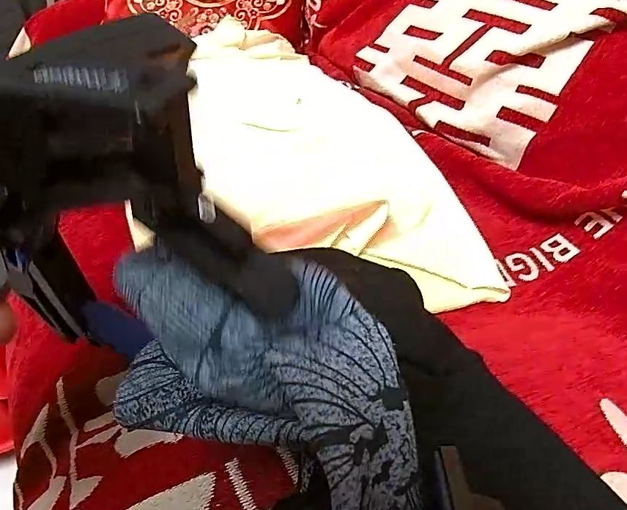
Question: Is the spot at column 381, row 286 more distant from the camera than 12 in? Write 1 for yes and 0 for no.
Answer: 0

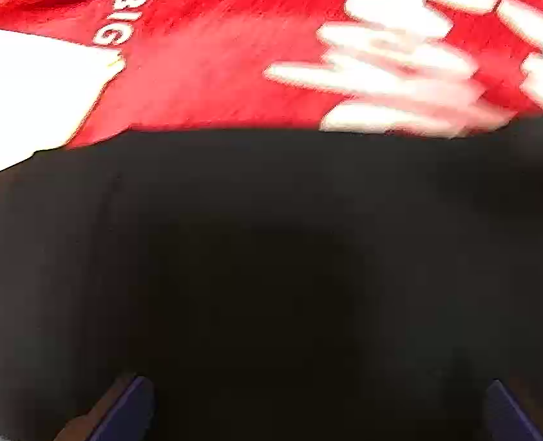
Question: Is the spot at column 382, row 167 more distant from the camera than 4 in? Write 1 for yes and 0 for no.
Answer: 1

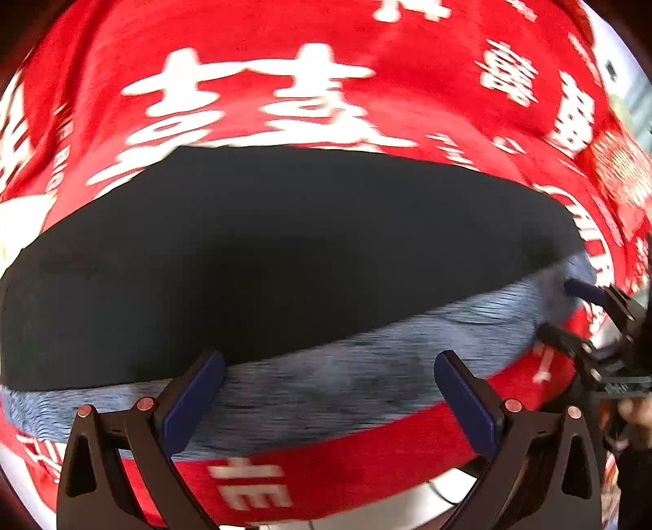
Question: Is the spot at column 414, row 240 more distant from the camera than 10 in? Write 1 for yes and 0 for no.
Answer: 0

